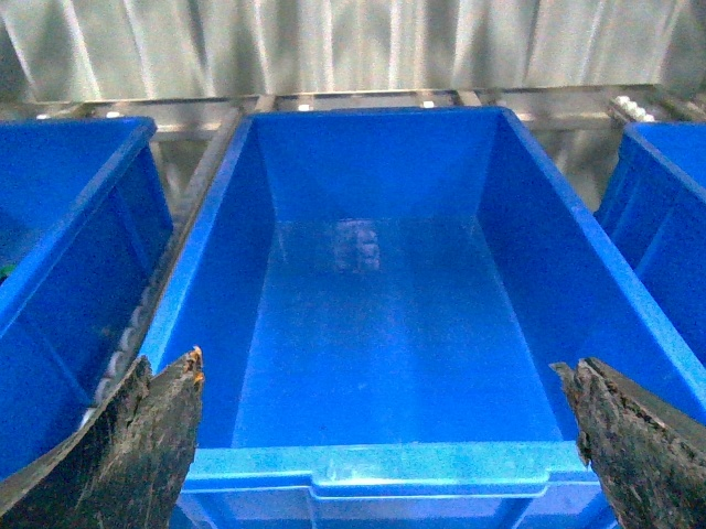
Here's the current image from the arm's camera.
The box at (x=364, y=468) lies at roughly 0.223 m from the camera.
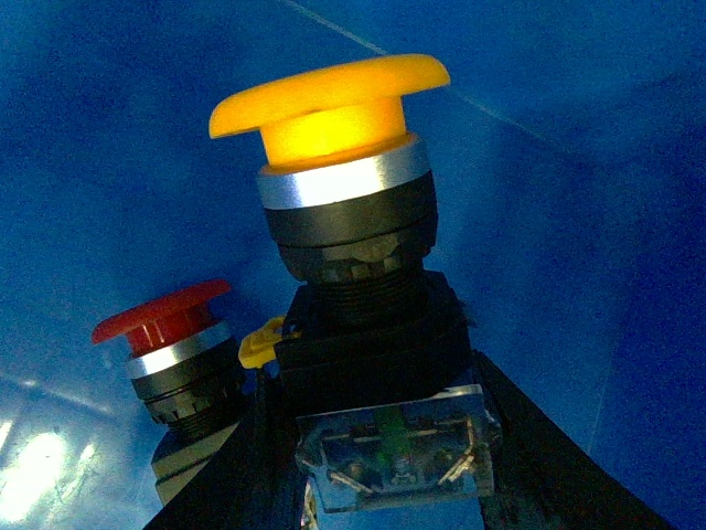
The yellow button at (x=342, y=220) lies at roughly 0.069 m from the camera.
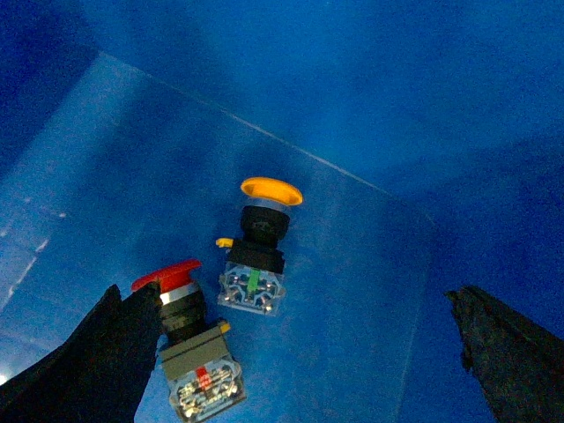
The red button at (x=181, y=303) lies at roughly 0.184 m from the camera.
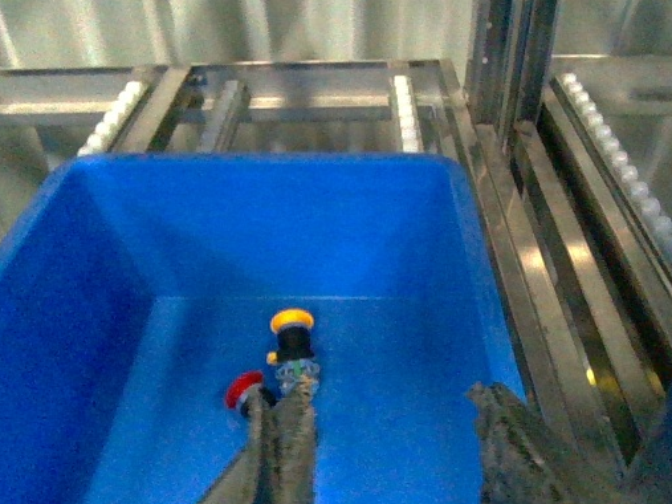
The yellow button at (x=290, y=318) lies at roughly 0.497 m from the camera.
